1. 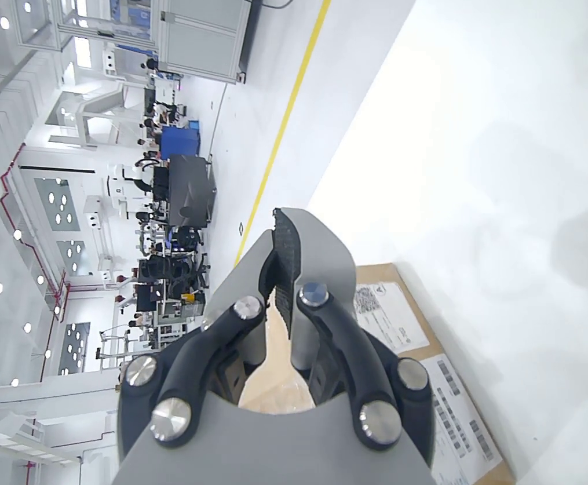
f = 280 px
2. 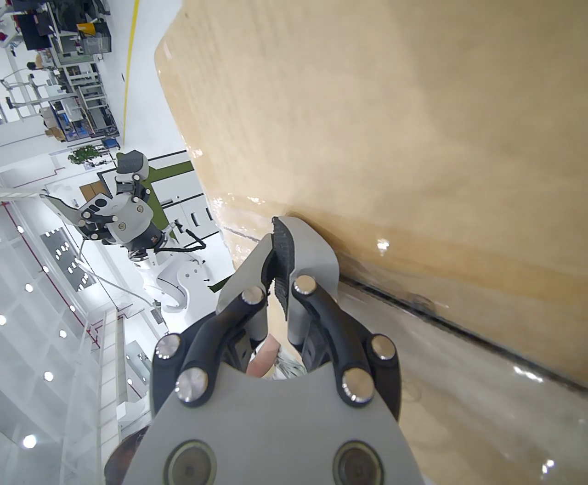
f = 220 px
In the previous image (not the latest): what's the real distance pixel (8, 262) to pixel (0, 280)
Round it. About 0.4 m
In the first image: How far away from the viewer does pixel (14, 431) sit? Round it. About 3.8 m
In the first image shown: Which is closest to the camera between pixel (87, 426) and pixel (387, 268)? Pixel (387, 268)
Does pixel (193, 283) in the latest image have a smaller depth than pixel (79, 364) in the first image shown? Yes
